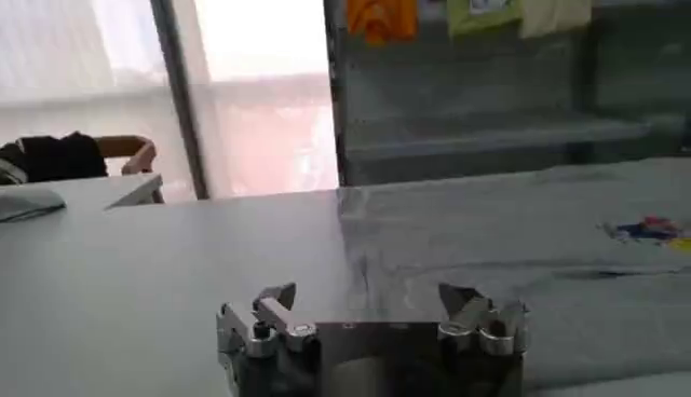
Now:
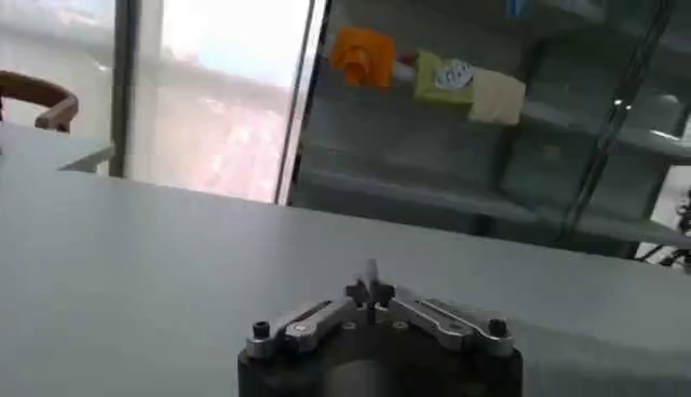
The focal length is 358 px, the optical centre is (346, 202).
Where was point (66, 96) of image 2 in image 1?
[144, 143]
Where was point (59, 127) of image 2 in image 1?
[143, 170]
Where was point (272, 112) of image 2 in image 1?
[319, 101]
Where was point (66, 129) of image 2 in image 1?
[149, 170]
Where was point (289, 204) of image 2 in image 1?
[344, 187]
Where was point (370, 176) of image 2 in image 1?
[427, 136]
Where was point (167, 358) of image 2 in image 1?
[137, 376]
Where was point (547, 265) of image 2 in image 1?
[643, 185]
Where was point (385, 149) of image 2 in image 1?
[442, 102]
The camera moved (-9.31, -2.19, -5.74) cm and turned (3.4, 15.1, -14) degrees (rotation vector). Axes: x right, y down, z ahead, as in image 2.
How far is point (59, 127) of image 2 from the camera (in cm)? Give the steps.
Match in image 1: (143, 170)
Lens distortion: small
Corrected for the turn = (143, 170) rotated by (-3.4, -15.1, 14) degrees = (12, 116)
Disparity in x = 12 - 59 = -47 px
Pixels from centre = 12 - 346 = -334 px
Depth = (focal length × move right - pixels from centre × move ahead) / disparity = (358 × (-9.31) - (-334) × (-5.74)) / (-47) = (-3332.98 - 1917.16) / (-47) = -5250.14 / (-47) = 111.7 cm
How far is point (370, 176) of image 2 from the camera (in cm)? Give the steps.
Match in image 1: (427, 136)
Lens distortion: small
Corrected for the turn = (427, 136) rotated by (-3.4, -15.1, 14) degrees = (342, 169)
Disparity in x = 342 - 370 = -28 px
Pixels from centre = 342 - 346 = -4 px
Depth = (focal length × move right - pixels from centre × move ahead) / disparity = (358 × (-9.31) - (-4) × (-5.74)) / (-28) = (-3332.98 - 22.96) / (-28) = -3355.94 / (-28) = 119.9 cm
